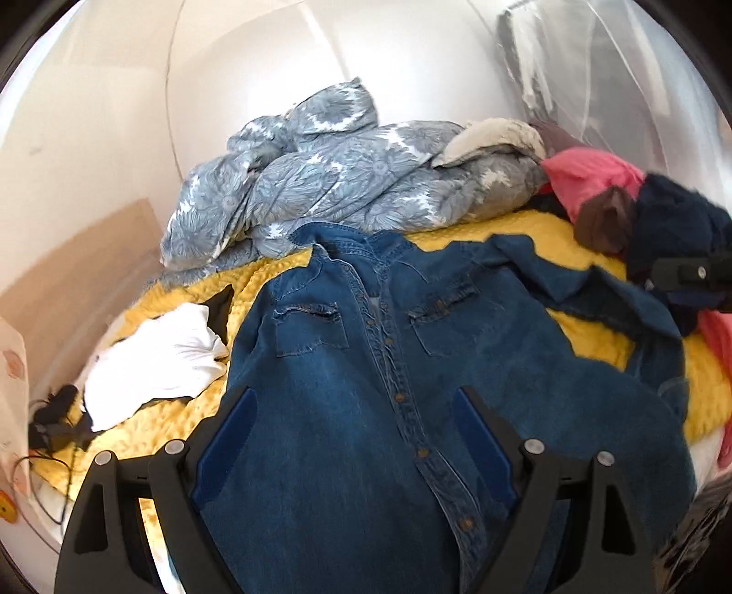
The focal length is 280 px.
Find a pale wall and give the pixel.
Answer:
(115, 114)

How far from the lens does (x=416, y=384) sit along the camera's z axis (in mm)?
256

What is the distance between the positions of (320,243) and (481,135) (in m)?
0.49

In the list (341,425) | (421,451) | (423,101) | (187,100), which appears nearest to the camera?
(421,451)

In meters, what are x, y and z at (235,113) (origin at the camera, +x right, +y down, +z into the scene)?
(-0.509, -0.848, 0.885)

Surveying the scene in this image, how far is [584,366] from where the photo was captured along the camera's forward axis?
18.2 centimetres

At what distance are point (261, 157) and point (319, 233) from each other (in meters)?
0.24

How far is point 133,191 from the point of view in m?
1.00

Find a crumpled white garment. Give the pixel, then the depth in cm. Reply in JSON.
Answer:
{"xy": [156, 361], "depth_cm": 35.3}

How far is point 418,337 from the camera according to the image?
31.4 cm

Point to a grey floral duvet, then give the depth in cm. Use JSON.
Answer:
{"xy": [330, 183], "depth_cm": 51.4}

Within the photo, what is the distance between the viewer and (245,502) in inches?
5.48

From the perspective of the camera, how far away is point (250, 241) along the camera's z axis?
2.269 feet

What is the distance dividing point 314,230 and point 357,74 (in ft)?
3.36

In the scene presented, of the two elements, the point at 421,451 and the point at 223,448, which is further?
the point at 421,451

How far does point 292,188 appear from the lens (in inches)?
19.70

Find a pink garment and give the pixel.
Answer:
[590,178]

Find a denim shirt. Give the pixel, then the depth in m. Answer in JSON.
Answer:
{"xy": [366, 389], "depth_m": 0.247}

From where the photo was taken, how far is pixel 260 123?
0.62 metres

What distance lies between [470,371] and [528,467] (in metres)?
0.19

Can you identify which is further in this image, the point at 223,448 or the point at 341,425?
the point at 341,425

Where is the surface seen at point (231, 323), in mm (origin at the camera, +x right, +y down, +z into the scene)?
(-206, 17, 436)
